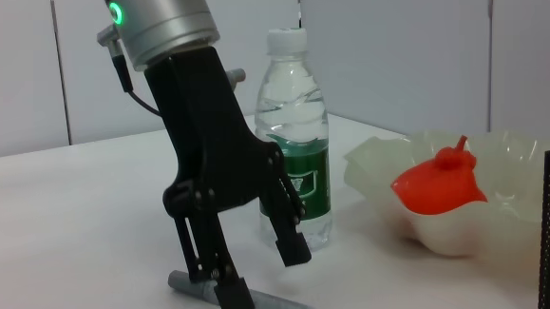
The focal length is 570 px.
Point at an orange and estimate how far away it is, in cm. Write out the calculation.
Position in the image: (439, 182)
Edges: (409, 209), (473, 169)
Size in pixels = sqrt((473 - 409)^2 + (209 - 169)^2) = 75 px
Physical size: about 6.1 cm
Depth = focal length * physical size / size in pixels = 570 * 6.1 / 75 = 46.4 cm
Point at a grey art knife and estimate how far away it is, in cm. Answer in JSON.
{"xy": [266, 306], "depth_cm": 38.0}
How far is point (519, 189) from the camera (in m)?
0.545
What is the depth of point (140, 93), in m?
0.925
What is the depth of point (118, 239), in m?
0.529
